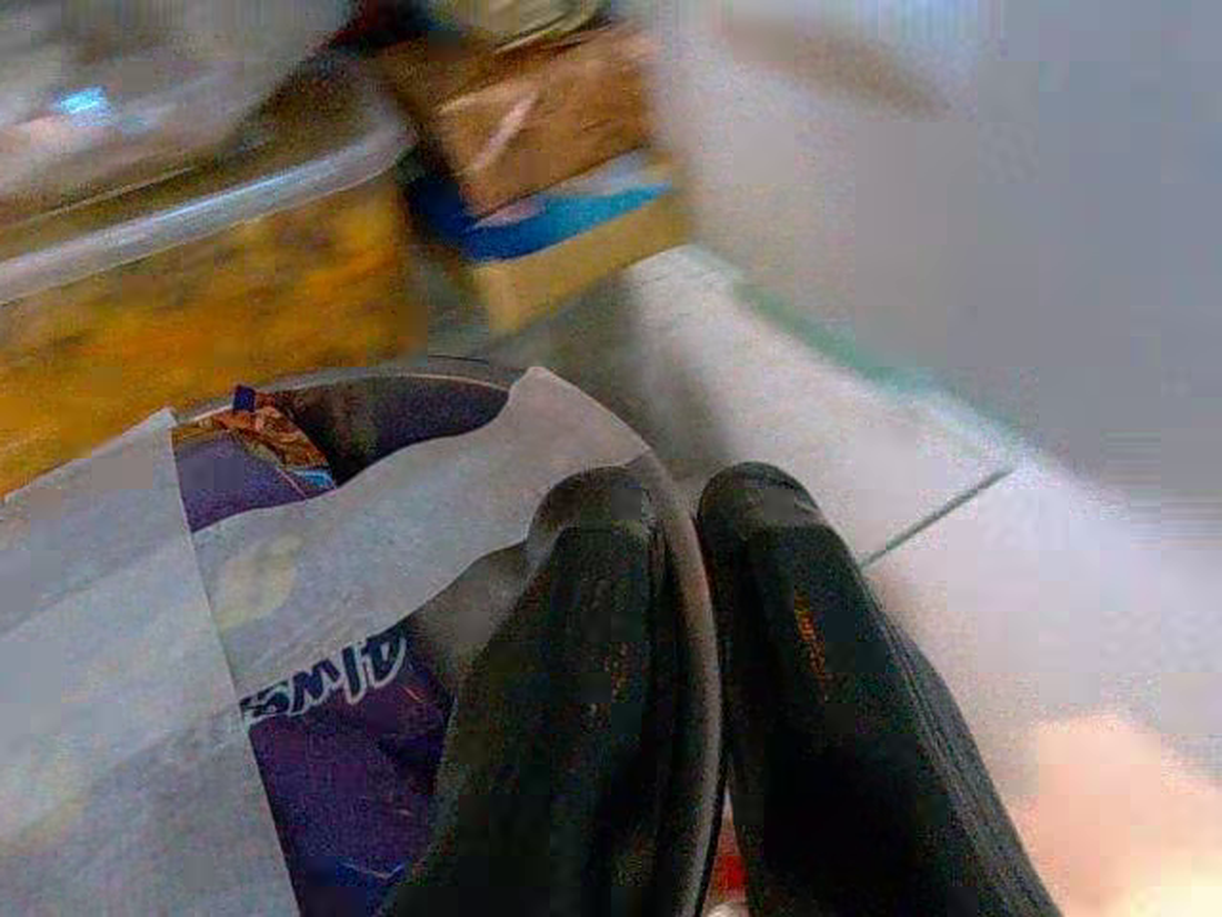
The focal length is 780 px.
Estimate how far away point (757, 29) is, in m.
0.167
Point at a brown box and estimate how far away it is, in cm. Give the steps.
Pixel: (527, 119)
Edge pixels: (516, 52), (527, 192)
Size in the image = √((527 - 516)² + (192 - 52)²) = 140 px
Physical size ≈ 3.4 cm
Depth = focal length × physical size / size in the image = 780 × 3.4 / 140 = 18.9 cm
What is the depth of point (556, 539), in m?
0.078
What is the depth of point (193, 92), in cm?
15.7
